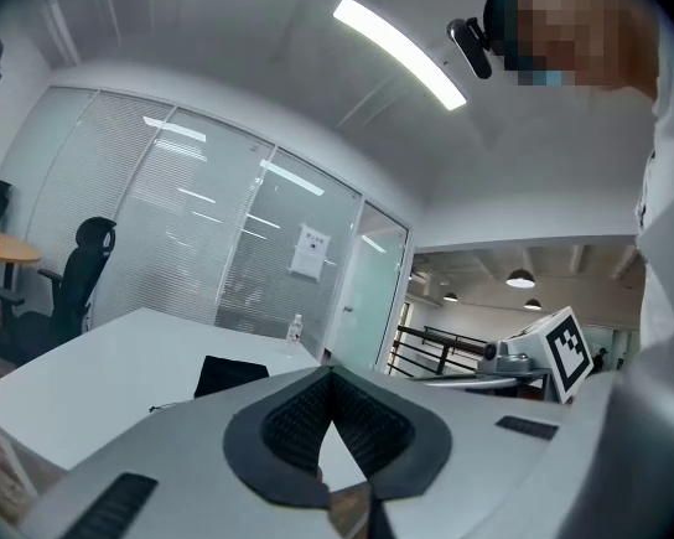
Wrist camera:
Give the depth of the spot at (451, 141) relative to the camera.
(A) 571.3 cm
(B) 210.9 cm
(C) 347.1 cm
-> (B) 210.9 cm
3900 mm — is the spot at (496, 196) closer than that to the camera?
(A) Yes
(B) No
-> (A) Yes
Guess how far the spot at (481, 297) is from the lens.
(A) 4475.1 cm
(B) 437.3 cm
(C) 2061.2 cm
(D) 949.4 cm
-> (B) 437.3 cm
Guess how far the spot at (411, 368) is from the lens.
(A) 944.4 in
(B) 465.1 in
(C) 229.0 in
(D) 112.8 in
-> (D) 112.8 in
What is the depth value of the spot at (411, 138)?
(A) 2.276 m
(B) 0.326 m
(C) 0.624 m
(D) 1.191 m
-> (A) 2.276 m
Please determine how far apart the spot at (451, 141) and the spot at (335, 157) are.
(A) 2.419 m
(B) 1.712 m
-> (B) 1.712 m
